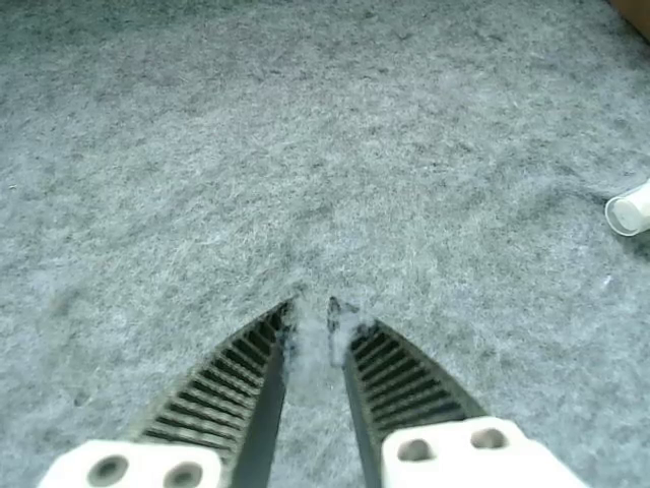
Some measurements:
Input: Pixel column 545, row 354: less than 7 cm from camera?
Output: No.
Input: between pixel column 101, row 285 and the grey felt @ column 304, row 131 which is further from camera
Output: The grey felt @ column 304, row 131.
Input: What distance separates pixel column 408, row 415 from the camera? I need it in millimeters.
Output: 86 mm.
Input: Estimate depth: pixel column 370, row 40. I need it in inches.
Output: 10.2 in.
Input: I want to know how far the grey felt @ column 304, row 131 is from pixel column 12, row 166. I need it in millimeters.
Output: 139 mm.
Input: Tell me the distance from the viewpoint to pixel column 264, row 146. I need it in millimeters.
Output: 223 mm.
